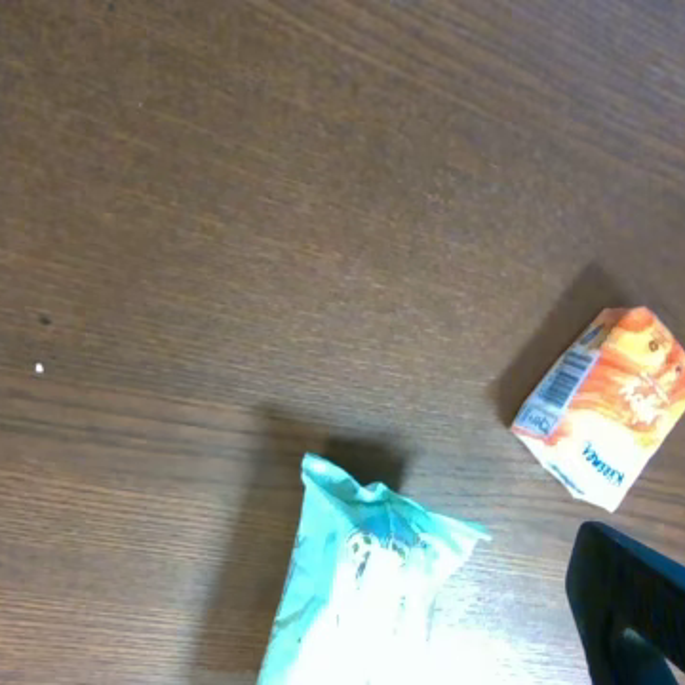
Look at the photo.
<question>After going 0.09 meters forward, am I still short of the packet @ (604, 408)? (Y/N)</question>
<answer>Y</answer>
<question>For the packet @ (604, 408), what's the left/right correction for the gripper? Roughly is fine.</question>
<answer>0.14 meters right</answer>
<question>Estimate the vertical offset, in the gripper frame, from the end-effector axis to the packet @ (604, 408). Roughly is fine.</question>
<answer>0.06 meters down</answer>
